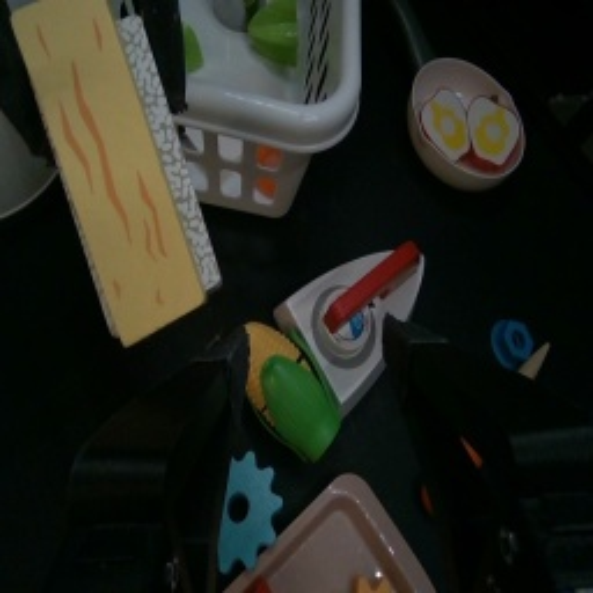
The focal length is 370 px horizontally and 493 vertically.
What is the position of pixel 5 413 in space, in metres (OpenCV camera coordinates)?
(-0.163, 0.050, 0.201)

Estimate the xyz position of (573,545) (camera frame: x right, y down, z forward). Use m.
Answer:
(0.050, 0.034, 0.066)

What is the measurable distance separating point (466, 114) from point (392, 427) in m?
0.200

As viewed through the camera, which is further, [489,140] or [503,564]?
[489,140]

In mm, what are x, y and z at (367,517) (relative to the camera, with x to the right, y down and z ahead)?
(38, 94, 203)

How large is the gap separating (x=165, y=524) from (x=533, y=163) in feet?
1.207

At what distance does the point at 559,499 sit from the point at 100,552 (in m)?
0.089

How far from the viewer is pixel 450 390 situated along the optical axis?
94 mm

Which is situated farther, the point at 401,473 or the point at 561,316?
the point at 561,316

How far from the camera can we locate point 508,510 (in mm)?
74

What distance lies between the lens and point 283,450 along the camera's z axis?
21.5cm

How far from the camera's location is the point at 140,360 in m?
0.221

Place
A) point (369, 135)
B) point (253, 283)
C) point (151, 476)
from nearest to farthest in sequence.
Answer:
point (151, 476) < point (253, 283) < point (369, 135)

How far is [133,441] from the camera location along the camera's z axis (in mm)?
76

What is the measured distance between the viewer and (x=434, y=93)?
29.6cm

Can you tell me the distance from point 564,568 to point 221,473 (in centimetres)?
8.5

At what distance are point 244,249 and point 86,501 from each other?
192 mm

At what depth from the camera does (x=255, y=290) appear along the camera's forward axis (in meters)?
0.245

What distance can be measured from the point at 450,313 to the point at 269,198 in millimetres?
143

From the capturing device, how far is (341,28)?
0.198 m

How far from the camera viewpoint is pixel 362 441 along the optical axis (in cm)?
22.5

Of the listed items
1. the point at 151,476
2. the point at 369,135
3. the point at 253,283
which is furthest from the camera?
the point at 369,135

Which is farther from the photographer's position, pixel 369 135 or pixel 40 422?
pixel 369 135
